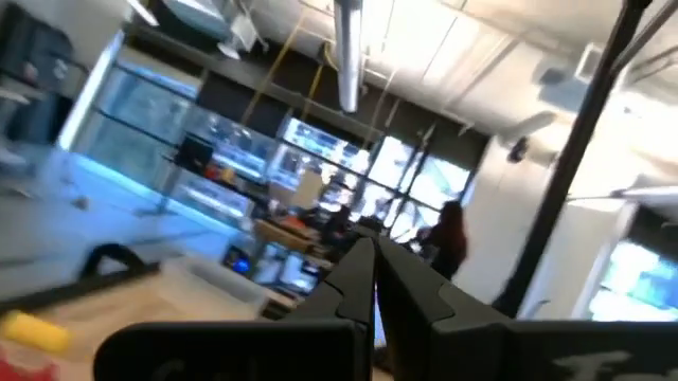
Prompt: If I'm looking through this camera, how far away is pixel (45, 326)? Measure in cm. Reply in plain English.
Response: Looking through the camera, pixel (45, 326) is about 38.6 cm away.

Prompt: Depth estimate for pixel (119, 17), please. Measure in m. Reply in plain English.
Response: The distance between the lens and pixel (119, 17) is 4.529 m.

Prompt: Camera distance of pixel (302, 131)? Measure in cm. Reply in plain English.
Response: The camera is separated from pixel (302, 131) by 482.1 cm.

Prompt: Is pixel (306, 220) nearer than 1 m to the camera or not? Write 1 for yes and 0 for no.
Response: 0

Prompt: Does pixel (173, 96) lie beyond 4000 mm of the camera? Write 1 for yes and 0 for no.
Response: 1

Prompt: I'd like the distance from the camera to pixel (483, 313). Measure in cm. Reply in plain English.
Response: The distance between the lens and pixel (483, 313) is 5.9 cm.

